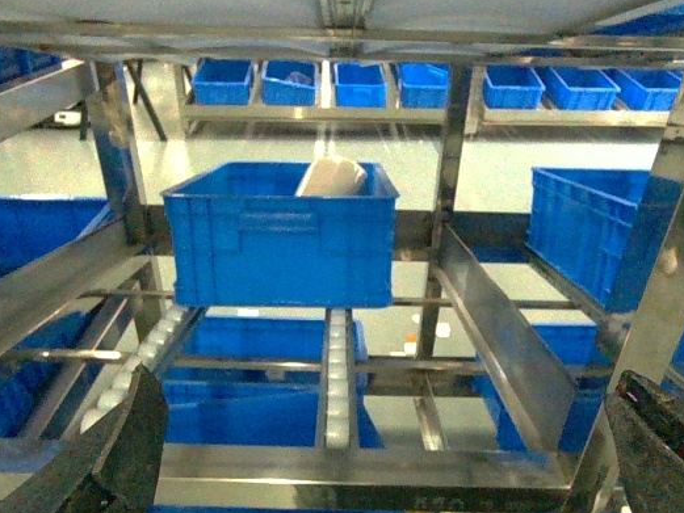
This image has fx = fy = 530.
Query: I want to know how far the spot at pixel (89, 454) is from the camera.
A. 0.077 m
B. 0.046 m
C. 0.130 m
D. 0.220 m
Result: A.
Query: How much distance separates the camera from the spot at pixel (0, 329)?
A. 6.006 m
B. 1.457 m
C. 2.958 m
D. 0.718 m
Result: D.
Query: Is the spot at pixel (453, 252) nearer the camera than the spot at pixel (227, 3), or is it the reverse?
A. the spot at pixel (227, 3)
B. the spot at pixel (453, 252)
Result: A.
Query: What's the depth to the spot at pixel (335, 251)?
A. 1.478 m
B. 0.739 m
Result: B.
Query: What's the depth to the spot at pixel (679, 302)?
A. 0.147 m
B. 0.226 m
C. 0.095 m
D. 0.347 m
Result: D.
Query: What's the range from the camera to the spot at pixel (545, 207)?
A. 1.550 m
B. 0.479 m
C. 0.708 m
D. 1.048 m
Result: D.
